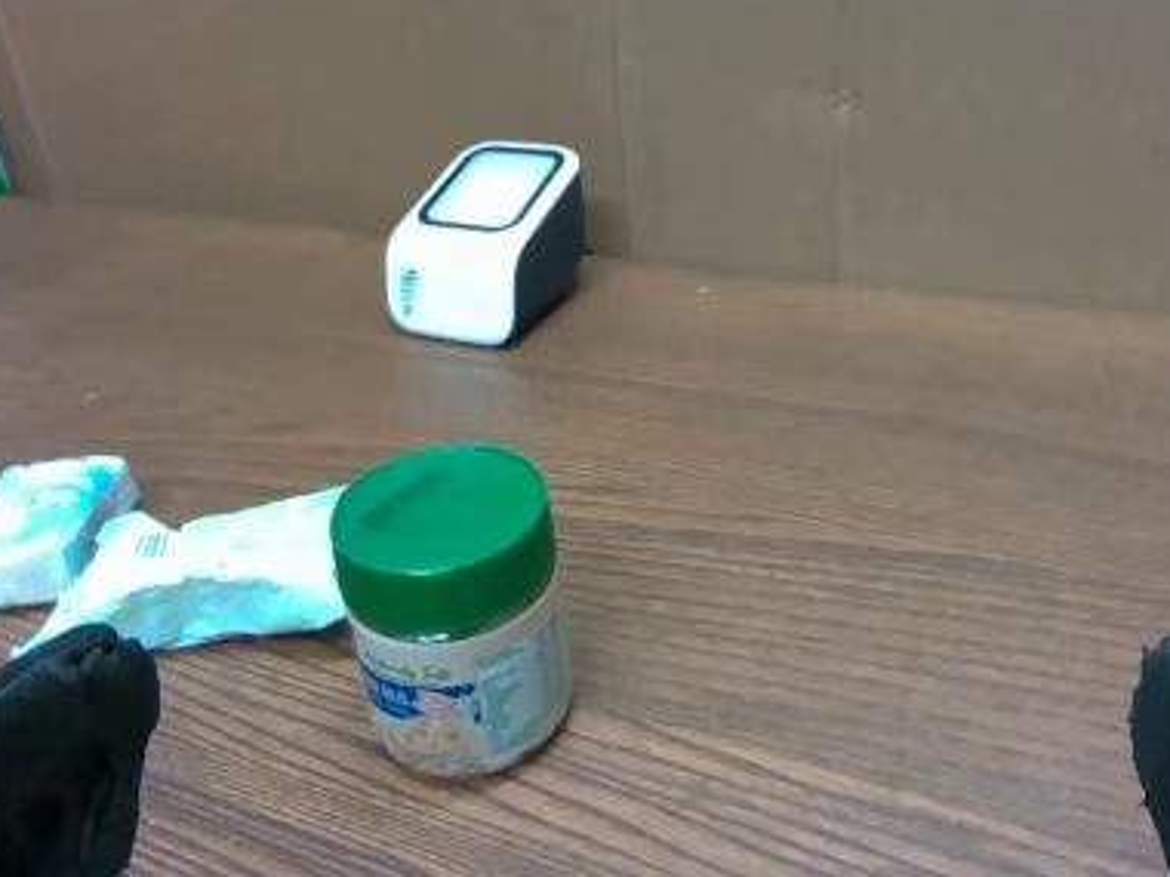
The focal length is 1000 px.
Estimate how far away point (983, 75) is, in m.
0.566
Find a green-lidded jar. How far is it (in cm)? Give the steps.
Location: (441, 527)
Opposite edges: (428, 451), (482, 770)
Span in the image = sqrt((482 - 428)^2 + (770 - 451)^2) = 324 px
Physical span ≈ 9.9 cm
Distance from the camera = focal length * physical span / span in the image = 1000 * 9.9 / 324 = 30.6 cm
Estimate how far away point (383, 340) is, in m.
0.606
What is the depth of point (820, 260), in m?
0.651
